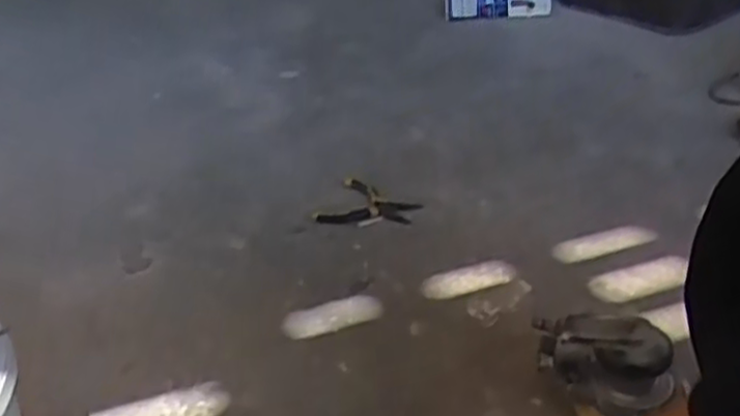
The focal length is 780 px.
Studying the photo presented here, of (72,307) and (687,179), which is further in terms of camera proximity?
(687,179)

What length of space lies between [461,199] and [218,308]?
390mm

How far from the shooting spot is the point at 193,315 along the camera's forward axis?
1.000 meters

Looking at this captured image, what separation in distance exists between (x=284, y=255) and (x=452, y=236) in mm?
242

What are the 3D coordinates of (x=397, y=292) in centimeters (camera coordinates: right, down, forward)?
(3.5, 10.9, 101.0)

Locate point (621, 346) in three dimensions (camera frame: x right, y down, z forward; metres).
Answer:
(0.236, 0.130, 0.738)

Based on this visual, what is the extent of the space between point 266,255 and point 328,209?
116 millimetres

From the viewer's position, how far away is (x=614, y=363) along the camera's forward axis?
0.750m

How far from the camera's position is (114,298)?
1.064m

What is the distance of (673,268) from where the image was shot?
38.19 inches

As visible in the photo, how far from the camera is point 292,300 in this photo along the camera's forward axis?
1003mm

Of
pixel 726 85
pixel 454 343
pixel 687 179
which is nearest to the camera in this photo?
pixel 454 343

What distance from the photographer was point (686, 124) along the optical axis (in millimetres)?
1273

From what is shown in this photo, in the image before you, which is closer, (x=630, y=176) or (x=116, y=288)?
(x=116, y=288)

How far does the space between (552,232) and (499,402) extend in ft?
1.206

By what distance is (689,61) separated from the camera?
1.419 metres

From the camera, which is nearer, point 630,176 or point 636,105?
point 630,176

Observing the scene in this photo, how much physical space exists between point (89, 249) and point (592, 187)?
0.777m

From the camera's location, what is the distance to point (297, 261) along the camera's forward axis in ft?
3.568

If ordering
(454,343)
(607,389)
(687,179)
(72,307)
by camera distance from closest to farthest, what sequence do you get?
1. (607,389)
2. (454,343)
3. (72,307)
4. (687,179)

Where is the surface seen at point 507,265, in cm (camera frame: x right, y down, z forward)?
(17.8, 7.4, 101.5)

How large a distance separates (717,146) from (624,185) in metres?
0.172

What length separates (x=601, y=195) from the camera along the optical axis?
1166mm
